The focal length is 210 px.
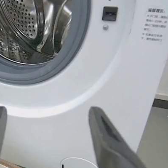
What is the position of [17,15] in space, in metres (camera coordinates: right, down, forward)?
(-0.241, -0.252, 0.747)

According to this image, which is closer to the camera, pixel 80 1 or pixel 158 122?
pixel 80 1

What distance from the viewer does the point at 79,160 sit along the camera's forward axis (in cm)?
51.5

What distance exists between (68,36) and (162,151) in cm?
57.7

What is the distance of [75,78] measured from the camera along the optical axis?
1.401 feet

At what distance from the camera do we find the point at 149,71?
0.37 meters

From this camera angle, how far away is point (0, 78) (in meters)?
0.47

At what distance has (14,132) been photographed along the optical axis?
52.2 centimetres

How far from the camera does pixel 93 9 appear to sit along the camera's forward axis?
14.14 inches

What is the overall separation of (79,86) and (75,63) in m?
0.05

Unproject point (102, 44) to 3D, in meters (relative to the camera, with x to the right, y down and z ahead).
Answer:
(0.031, -0.069, 0.384)

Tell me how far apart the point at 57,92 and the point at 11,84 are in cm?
11.5

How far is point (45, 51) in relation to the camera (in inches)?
32.02

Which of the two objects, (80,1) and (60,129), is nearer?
(80,1)

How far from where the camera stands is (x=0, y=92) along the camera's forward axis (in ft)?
1.60

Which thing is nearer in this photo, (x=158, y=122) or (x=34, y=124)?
(x=34, y=124)

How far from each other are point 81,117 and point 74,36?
0.17m
